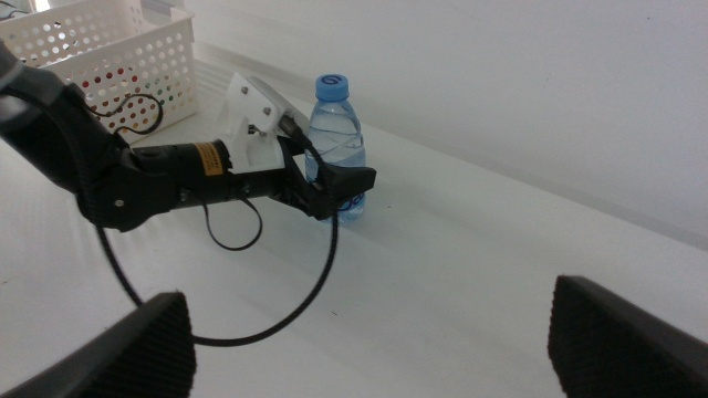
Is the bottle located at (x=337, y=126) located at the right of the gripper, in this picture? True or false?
False
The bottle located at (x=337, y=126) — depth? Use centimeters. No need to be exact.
About 50 centimetres.
